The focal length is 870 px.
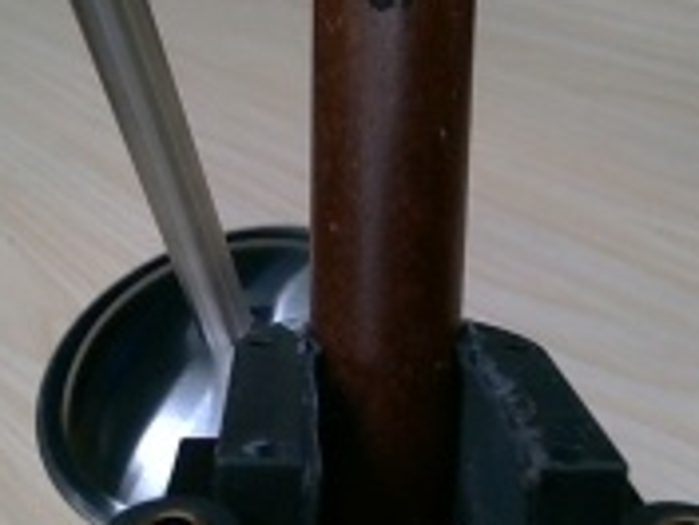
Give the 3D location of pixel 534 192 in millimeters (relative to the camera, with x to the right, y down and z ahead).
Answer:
(74, -28, 359)

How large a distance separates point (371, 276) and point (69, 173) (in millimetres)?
360

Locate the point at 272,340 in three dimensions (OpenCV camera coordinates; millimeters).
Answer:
(-9, 9, 94)

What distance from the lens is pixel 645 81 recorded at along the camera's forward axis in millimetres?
404

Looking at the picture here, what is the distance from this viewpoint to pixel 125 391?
0.991 ft

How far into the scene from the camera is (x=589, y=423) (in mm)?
77

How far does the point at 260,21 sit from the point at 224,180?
0.476 feet

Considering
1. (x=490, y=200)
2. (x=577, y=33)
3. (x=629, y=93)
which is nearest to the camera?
(x=490, y=200)

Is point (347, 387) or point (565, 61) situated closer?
point (347, 387)

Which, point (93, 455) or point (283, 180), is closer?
point (93, 455)

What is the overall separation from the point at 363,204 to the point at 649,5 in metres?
0.412

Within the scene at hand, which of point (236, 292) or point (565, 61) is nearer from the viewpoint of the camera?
point (236, 292)

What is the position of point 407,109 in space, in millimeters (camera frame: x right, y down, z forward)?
(5, -15, 86)

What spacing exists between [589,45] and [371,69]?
0.375 meters

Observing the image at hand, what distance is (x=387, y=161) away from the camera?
0.087 m

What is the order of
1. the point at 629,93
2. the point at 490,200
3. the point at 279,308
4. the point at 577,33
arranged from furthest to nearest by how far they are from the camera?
the point at 577,33 > the point at 629,93 > the point at 490,200 > the point at 279,308

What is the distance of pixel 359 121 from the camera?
8.7 centimetres

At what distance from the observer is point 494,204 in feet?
1.170

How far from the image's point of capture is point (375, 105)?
86 millimetres

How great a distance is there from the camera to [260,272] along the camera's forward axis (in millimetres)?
338

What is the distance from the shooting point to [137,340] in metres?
0.317

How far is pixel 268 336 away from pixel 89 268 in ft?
0.937
